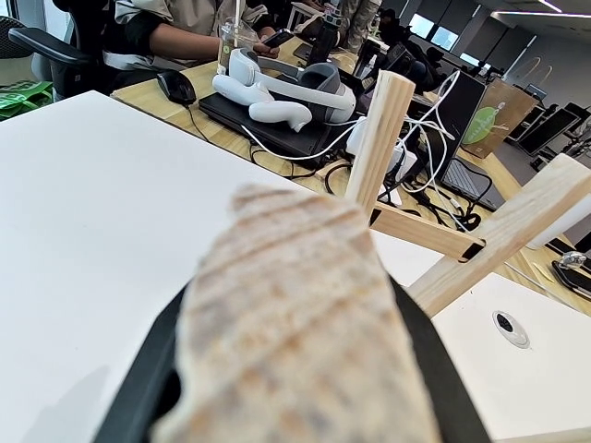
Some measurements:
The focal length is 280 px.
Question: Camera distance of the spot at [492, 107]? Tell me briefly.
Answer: It's roughly 44.0in from the lens.

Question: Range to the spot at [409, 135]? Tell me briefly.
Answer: About 22.0in from the camera.

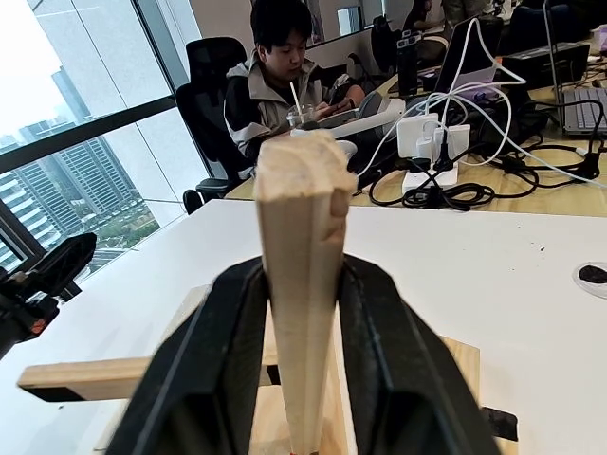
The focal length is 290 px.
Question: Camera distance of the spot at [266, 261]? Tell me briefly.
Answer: It's roughly 3.2in from the lens.

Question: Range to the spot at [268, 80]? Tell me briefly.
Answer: About 45.4in from the camera.

